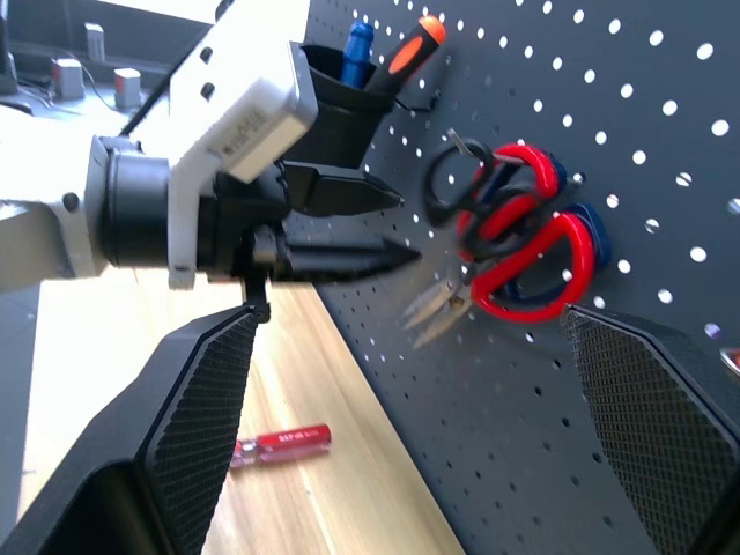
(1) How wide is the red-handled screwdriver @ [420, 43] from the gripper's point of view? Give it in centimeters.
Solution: Around 1.9 cm, I'd say.
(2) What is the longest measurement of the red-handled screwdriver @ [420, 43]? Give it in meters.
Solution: 0.058 m or so.
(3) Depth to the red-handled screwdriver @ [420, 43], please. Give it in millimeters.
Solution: Its depth is about 291 mm.
